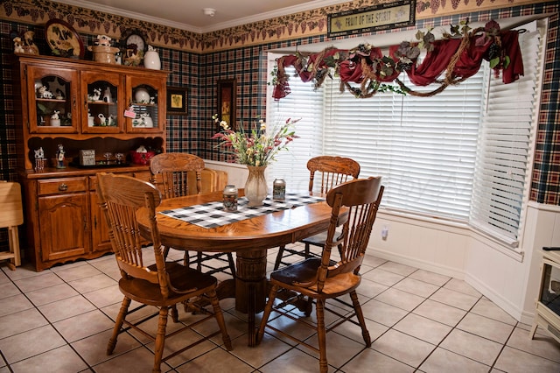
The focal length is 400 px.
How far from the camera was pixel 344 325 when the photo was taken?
8.80ft

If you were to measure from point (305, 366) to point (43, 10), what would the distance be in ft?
12.9

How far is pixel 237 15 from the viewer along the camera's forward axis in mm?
4477

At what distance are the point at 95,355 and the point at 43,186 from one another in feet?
6.02

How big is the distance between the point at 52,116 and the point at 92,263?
4.63ft

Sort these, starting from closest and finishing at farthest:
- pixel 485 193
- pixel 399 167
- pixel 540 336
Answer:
pixel 540 336 < pixel 485 193 < pixel 399 167

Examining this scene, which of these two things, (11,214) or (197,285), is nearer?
(197,285)

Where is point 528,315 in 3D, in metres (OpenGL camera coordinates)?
(1.73, -0.90, -2.77)

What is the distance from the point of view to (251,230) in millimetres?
2094

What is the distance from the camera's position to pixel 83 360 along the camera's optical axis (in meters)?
2.22

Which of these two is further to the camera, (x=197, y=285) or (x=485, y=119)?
(x=485, y=119)

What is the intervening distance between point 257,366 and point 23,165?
2.87 metres

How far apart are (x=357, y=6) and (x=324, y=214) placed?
2196mm

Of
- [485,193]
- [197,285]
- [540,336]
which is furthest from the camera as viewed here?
[485,193]

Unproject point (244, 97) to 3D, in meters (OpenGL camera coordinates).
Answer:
(-0.42, 1.06, -4.76)

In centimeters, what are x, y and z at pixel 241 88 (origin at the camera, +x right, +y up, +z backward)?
(-47, 118, -479)

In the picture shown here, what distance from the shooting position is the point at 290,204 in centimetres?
279

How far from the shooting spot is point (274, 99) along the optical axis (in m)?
4.48

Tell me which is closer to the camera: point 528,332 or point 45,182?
point 528,332

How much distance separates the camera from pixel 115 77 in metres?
3.98

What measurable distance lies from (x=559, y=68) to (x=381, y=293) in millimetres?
2015

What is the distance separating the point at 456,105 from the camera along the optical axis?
3.55 meters

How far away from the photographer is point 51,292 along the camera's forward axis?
3094mm
